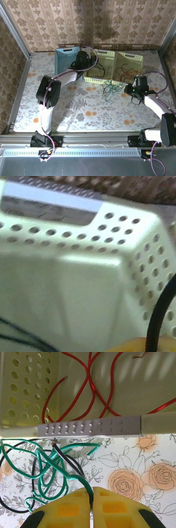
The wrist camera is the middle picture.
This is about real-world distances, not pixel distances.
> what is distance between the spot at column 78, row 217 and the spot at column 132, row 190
181 millimeters.
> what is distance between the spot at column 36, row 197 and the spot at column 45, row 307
94 millimeters.
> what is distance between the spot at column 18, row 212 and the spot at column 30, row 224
17 millimeters.
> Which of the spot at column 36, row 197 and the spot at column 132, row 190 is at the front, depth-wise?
The spot at column 36, row 197.
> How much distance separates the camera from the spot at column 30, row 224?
265 millimeters.
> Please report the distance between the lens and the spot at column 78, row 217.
268 millimeters.
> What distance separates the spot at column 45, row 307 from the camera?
272 millimeters.
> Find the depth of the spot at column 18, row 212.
252 millimeters.
